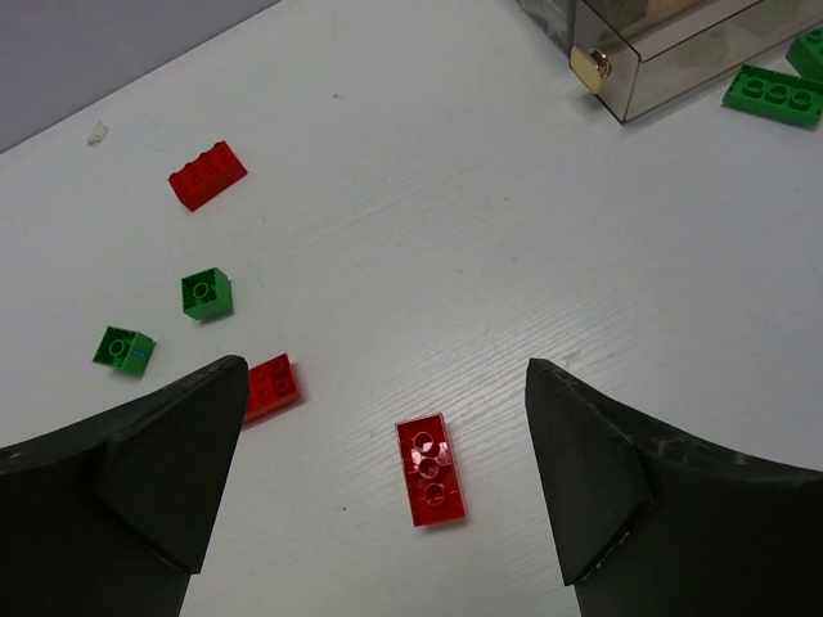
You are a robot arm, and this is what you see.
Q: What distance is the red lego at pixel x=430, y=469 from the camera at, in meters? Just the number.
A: 0.31
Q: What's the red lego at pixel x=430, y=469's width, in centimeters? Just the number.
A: 3
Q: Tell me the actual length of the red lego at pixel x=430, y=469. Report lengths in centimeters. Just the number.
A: 6
